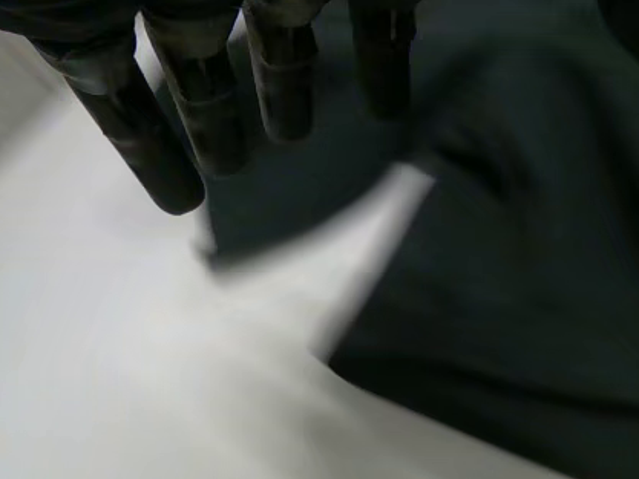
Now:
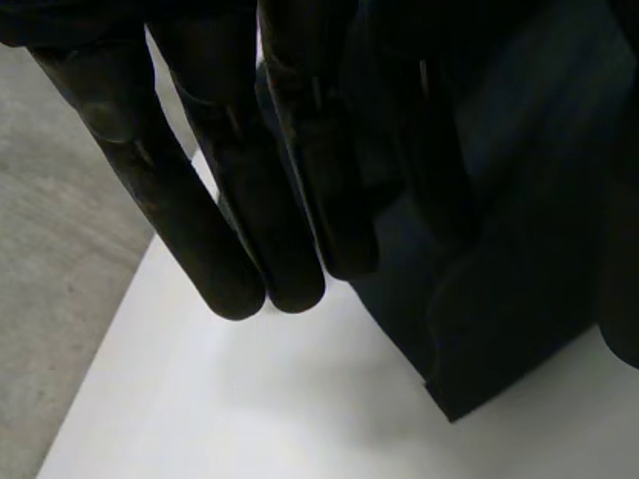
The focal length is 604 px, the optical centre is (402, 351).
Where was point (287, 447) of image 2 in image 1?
[132, 262]
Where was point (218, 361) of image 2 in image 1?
[107, 198]
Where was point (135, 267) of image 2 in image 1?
[61, 96]
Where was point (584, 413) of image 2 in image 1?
[267, 283]
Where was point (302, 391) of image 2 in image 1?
[152, 234]
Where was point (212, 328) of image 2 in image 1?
[109, 173]
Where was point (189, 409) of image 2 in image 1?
[77, 221]
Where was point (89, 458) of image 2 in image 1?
out of view
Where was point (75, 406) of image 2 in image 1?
out of view
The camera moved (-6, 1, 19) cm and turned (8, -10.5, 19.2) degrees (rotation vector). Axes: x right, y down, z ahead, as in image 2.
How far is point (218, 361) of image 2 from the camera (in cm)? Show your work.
Same point in image 1: (107, 198)
Lens distortion: small
With the camera's turn undone = (107, 198) rotated by (-8, 10.5, -19.2) degrees = (219, 370)
Shift in y = 370 − 361 = 9 px, too small to triangulate
Depth by eye ≈ 31.3 cm
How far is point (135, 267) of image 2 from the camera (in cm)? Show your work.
Same point in image 1: (61, 96)
Lens distortion: small
With the camera's turn undone = (61, 96) rotated by (-8, 10.5, -19.2) degrees = (159, 299)
Shift in y = 299 − 267 = 32 px
Pixels from centre = 299 − 351 = -52 px
Depth = (focal length × move down − pixels from centre × move ahead) / shift = (604 × 1 − (-52) × 19) / 32 = (604 − (-988)) / 32 = 1592 / 32 = 49.8 cm
